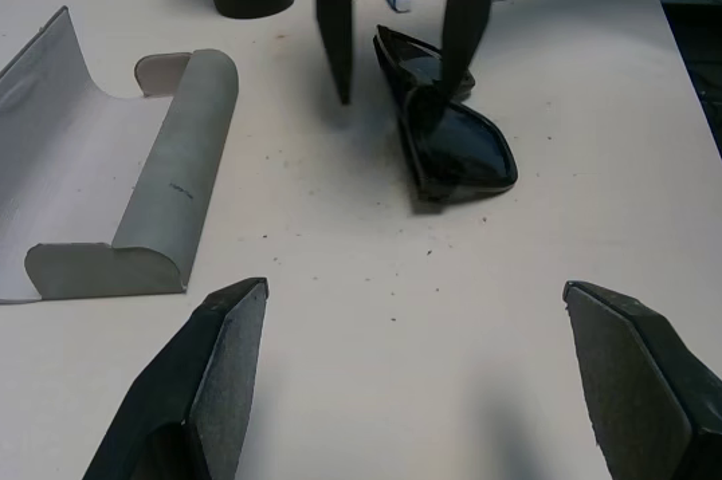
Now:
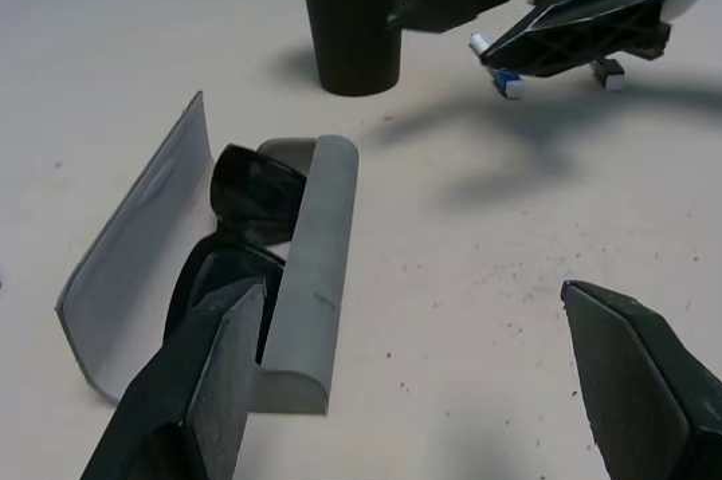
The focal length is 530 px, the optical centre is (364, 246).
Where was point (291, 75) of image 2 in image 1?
[187, 2]
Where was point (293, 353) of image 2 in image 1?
[142, 231]
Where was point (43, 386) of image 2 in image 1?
out of view
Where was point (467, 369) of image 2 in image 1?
[320, 245]
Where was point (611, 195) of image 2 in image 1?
[480, 92]
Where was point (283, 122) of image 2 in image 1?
[174, 45]
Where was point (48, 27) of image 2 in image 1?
out of view
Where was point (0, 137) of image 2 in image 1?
out of view
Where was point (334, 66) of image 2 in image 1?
out of view
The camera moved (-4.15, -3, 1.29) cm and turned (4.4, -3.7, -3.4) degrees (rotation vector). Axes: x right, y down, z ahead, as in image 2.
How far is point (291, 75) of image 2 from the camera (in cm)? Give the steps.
Same point in image 1: (187, 2)
Lens distortion: small
Without the rotation = (187, 2) rotated by (-4.4, 3.7, 3.4) degrees = (242, 45)
Parallax in x = 242 - 291 = -49 px
Pixels from centre = 242 - 364 = -122 px
Depth = (focal length × move right - pixels from centre × move ahead) / parallax = (530 × (-4.15) - (-122) × 1.29) / (-49) = (-2199.5 - (-157.38)) / (-49) = -2042.12 / (-49) = 41.7 cm
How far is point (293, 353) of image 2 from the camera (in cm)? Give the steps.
Same point in image 1: (142, 231)
Lens distortion: small
Without the rotation = (142, 231) rotated by (-4.4, 3.7, 3.4) degrees = (181, 260)
Parallax in x = 181 - 293 = -112 px
Pixels from centre = 181 - 364 = -183 px
Depth = (focal length × move right - pixels from centre × move ahead) / parallax = (530 × (-4.15) - (-183) × 1.29) / (-112) = (-2199.5 - (-236.07)) / (-112) = -1963.43 / (-112) = 17.5 cm
